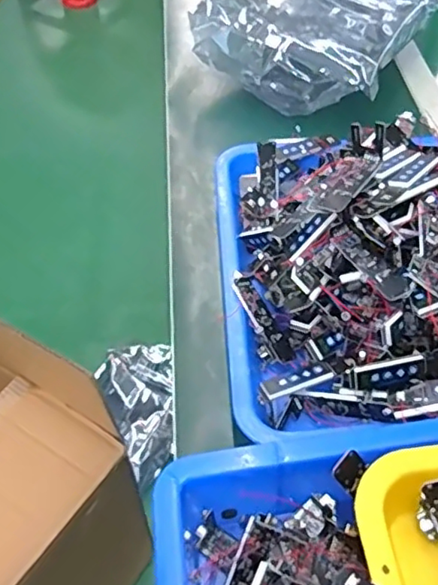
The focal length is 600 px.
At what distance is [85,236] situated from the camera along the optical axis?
5.433ft

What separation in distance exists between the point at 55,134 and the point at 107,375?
921mm

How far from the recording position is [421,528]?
316 millimetres

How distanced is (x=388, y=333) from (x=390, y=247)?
7.5 cm

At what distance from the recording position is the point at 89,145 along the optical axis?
184.1cm

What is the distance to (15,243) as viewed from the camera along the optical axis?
1666 mm

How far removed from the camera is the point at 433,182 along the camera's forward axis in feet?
1.39

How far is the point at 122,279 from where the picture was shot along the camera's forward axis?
1558mm

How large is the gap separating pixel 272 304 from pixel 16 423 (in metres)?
0.44

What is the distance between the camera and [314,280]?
429mm

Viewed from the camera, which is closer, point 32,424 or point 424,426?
point 424,426

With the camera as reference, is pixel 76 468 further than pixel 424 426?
Yes

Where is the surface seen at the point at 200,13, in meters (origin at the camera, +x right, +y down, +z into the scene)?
(-0.019, -0.314, 0.682)

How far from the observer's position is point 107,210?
1.70 meters

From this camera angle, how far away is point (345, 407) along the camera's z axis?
409 mm

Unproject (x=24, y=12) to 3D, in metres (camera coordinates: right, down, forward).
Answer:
(-0.778, -1.141, 2.562)

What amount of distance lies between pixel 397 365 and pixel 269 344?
100 mm

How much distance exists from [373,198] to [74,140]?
158.9cm

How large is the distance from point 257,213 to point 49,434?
43.2 cm

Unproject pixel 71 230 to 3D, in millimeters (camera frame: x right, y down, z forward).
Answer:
(-384, -165, 1669)
